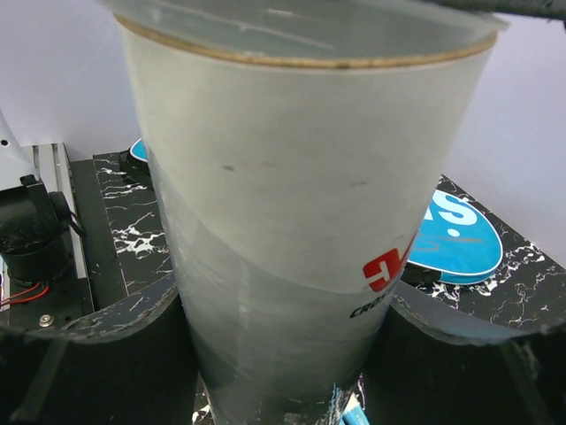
Next: depth of the point at (485, 103) minus depth of the point at (424, 336).
a: 613 mm
b: 1306 mm
a
distance camera the point at (383, 289)
a: 74 mm
b: 28 mm
c: 46 mm
a
From the camera, how far is the point at (123, 196)?
a: 328 mm
b: 576 mm
b
distance from camera to the point at (22, 278)?
a: 397 mm
b: 665 mm
a
